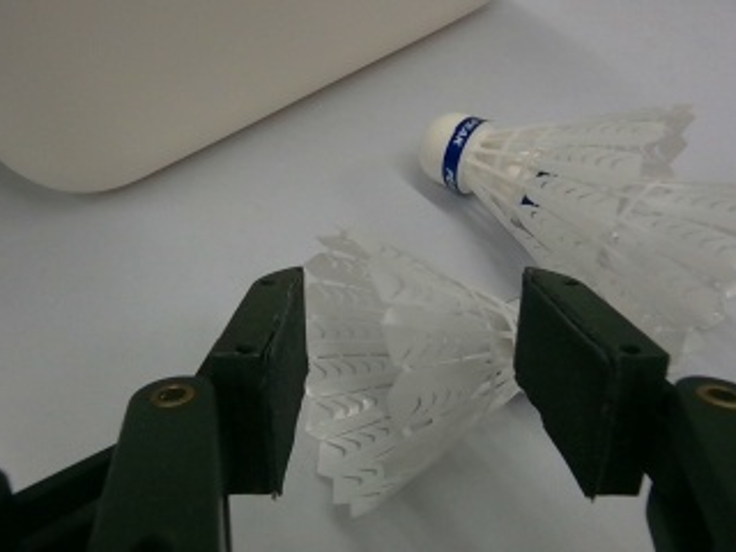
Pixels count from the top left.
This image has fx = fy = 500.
[request] Could you figure out which of point 445,148 and point 658,58 is farther away?
[reply] point 658,58
[request] Depth reading at the blue-banded cork at 454,152? I need it in mm.
[reply] 167 mm
[request] Give me the depth of point 465,182. I need it in mm.
[reply] 169 mm
[request] Please report the distance between the lens and point 507,136. I need it in mm.
[reply] 160 mm
